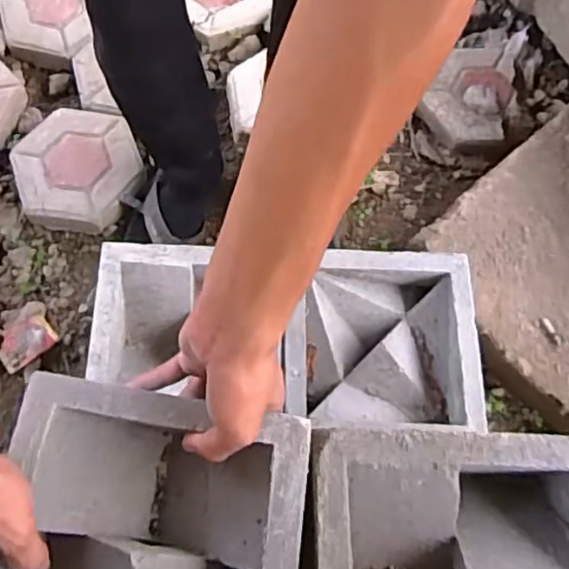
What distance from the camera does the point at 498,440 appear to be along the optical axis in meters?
0.480

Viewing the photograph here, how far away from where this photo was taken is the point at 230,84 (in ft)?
3.540

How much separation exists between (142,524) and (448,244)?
2.087ft

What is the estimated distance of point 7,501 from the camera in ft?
1.276

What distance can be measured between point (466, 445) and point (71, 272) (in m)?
0.702

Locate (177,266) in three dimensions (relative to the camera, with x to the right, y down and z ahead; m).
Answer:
(-0.120, -0.024, 0.694)

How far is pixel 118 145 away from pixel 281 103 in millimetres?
734

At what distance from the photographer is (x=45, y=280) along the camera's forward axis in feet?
3.214

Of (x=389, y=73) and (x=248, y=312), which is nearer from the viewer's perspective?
(x=389, y=73)

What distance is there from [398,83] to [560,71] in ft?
3.315

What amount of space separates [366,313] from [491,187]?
38.1cm

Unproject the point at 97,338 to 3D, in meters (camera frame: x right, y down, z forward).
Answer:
(-0.196, 0.052, 0.659)

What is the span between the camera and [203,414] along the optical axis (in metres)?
0.455

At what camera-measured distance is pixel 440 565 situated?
19.81 inches

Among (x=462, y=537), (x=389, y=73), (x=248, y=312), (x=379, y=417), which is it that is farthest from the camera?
(x=379, y=417)

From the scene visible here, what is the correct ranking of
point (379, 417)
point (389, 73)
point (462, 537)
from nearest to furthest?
point (389, 73) → point (462, 537) → point (379, 417)

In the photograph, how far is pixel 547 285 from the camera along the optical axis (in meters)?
0.945

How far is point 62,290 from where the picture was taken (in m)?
0.979

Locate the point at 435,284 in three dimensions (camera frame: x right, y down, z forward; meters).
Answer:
(0.163, -0.007, 0.738)

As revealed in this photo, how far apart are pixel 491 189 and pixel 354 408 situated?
18.28 inches

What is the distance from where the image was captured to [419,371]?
2.404 ft
